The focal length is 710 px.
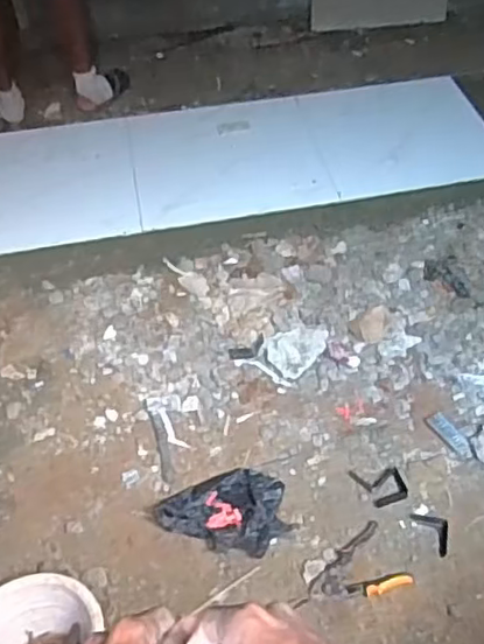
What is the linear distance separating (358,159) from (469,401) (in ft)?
2.811

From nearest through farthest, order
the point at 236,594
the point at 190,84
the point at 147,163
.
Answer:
the point at 236,594, the point at 147,163, the point at 190,84

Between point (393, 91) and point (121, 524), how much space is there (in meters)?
1.509

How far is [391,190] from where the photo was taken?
2.066 metres

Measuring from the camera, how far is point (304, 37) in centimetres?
254.9

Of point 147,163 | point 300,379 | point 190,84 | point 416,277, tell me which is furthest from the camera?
point 190,84

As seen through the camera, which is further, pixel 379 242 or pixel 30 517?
pixel 379 242

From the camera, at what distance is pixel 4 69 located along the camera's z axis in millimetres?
2294

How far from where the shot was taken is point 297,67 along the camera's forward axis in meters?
2.531

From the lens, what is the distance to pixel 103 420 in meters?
1.695

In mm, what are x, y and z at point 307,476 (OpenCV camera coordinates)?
(145, 338, 1577)

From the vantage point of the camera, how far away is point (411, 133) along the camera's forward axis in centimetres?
213.3

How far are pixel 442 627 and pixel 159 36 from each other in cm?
218.1

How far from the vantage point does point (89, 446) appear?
1.655 meters

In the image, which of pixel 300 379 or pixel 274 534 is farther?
pixel 300 379

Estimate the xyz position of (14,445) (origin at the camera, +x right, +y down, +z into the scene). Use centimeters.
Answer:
(-50.2, 27.1, 165.0)

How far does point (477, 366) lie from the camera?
1.718 m

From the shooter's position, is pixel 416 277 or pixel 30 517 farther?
pixel 416 277

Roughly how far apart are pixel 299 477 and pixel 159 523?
31.0 centimetres

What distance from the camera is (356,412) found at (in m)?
1.671

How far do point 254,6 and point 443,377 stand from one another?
167.2 cm

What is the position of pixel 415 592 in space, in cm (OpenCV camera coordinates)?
(34.1, 52.8, 140.3)

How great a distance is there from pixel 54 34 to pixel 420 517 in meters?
1.768
